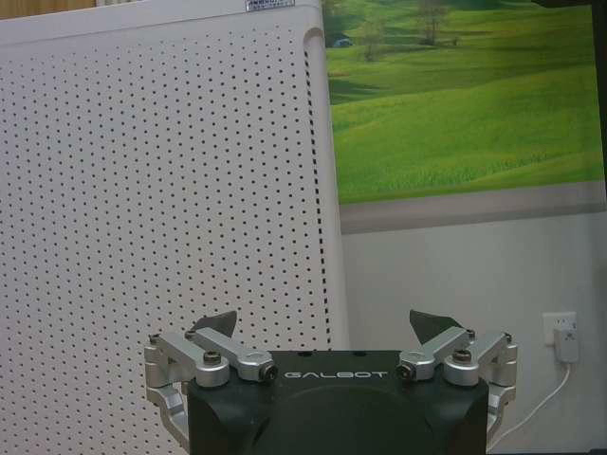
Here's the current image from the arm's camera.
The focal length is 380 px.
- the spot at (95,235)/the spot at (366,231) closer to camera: The spot at (95,235)
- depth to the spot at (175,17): 53.5 centimetres
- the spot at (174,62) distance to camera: 53.6 centimetres
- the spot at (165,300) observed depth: 53.9 centimetres
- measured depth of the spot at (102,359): 54.8 centimetres
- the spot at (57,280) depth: 55.3 centimetres
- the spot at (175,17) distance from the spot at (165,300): 41.1 centimetres
